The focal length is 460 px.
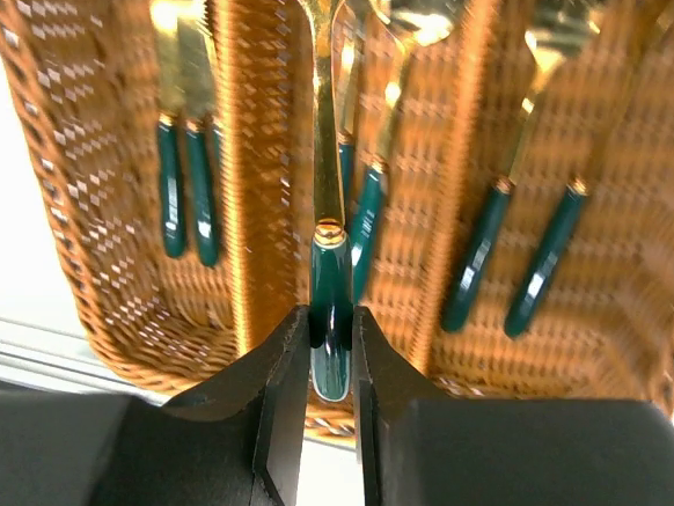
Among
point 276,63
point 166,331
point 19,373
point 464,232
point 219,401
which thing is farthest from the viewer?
point 19,373

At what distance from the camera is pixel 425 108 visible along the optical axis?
0.203 meters

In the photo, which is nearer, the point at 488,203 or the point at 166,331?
the point at 488,203

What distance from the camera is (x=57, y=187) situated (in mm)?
217

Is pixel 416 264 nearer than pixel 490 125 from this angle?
No

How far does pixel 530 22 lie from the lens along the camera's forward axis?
0.173m

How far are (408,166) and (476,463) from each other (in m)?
0.197

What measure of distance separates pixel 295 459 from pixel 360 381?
0.031m

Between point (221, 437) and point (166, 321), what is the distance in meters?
0.271

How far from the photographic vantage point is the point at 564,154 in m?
0.194

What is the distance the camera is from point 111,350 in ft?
0.867

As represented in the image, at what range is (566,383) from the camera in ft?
0.804

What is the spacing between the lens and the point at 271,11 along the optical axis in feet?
0.600

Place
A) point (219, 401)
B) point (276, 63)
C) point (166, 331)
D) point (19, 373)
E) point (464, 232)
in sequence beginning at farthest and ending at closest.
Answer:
point (19, 373)
point (166, 331)
point (464, 232)
point (276, 63)
point (219, 401)

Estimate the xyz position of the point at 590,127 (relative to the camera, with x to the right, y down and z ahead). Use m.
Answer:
(0.106, -0.052, 0.186)

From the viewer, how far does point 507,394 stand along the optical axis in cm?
25.5

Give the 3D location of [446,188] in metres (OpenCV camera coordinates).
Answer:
(0.040, -0.024, 0.165)

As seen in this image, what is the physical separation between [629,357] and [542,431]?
0.206 m

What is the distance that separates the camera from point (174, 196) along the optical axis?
252mm

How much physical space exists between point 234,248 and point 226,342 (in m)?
0.109

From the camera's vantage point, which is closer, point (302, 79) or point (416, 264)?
point (302, 79)

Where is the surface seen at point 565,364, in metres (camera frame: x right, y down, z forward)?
(0.124, 0.060, 0.241)

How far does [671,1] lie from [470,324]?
0.532 feet
